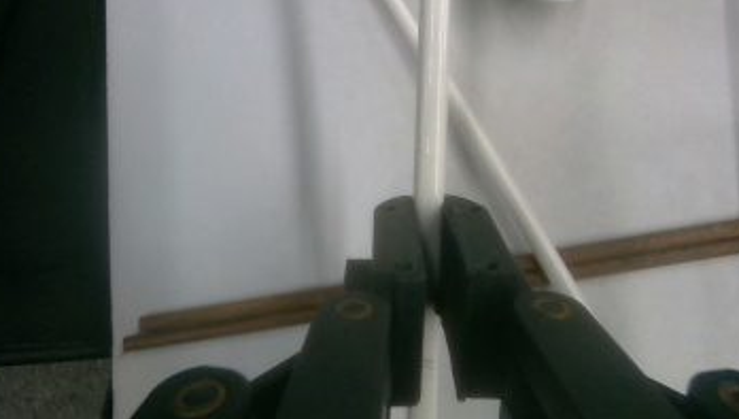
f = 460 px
- Give the depth of point <247, 18> relative to the camera. Answer in cm. Leave out the unit.
= 14.7
- Give the depth of point <608, 349> relative to the camera. Answer in cm. Leave out the unit.
= 5.7
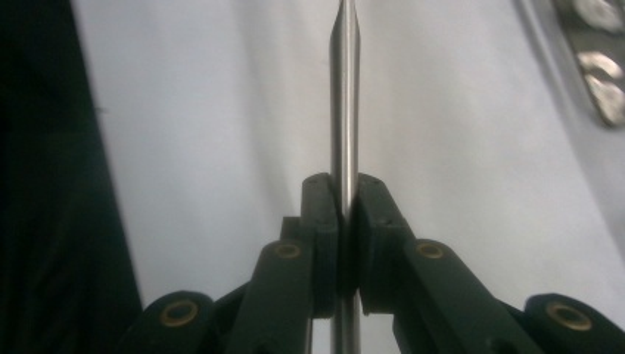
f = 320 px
- Give the depth of the chopstick at <345, 89> relative to the camera. Answer in cm. Leave out the unit.
= 8.9
- Give the depth of point <170, 86> relative to the camera. Answer in cm. Leave out the unit.
= 15.3
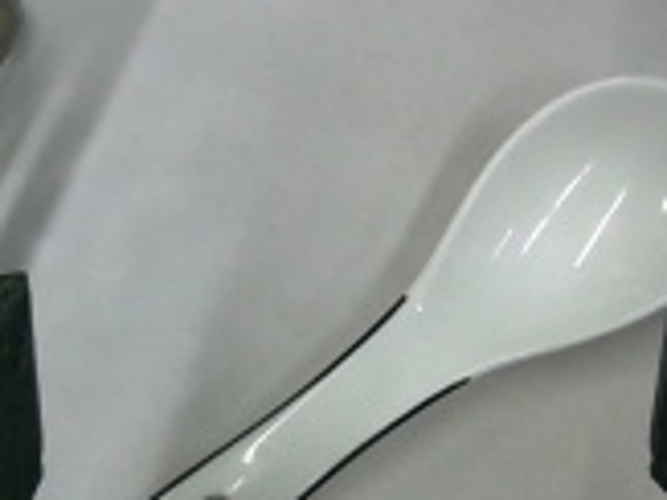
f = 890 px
- Give the depth of the spoon at <476, 288> relative to the camera. Answer in cm. Leave out the unit.
= 16.2
- Give the depth of point <358, 14> relative to the camera. Answer in cm. Leave out the unit.
= 19.3
